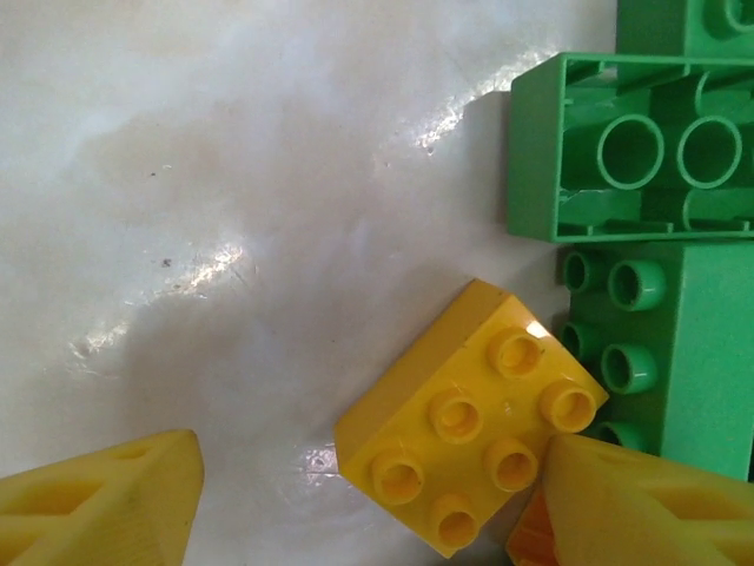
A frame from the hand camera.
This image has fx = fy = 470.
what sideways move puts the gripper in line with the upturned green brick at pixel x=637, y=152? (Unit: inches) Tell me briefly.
Something like 1.9 in right.
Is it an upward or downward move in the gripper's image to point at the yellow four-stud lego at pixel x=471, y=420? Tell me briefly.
Up, toward the yellow four-stud lego at pixel x=471, y=420.
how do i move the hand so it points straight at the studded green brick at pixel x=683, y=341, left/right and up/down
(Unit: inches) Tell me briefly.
Slide 2.1 in right and 1.1 in up.
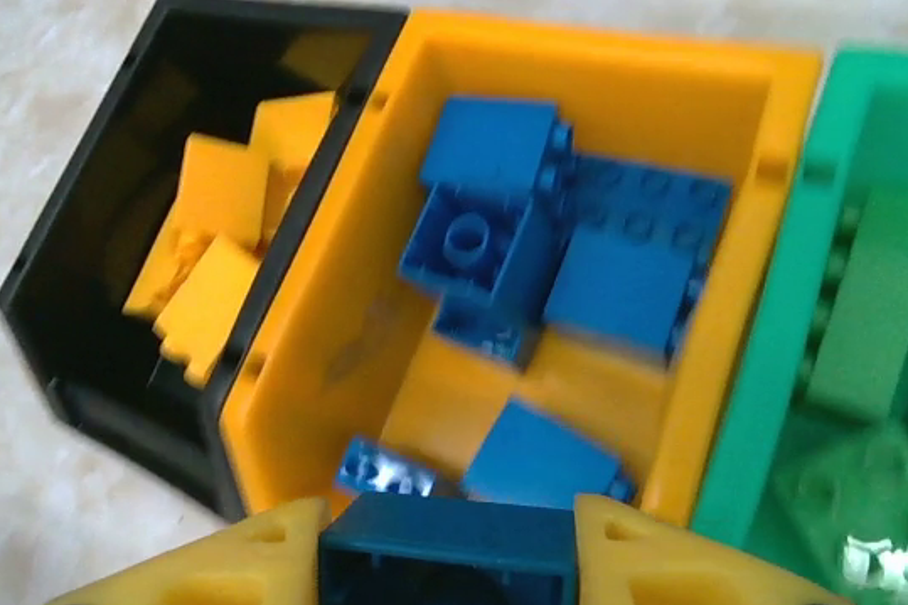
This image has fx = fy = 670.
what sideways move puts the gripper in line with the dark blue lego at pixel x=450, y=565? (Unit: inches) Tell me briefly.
Something like 0.1 in right.
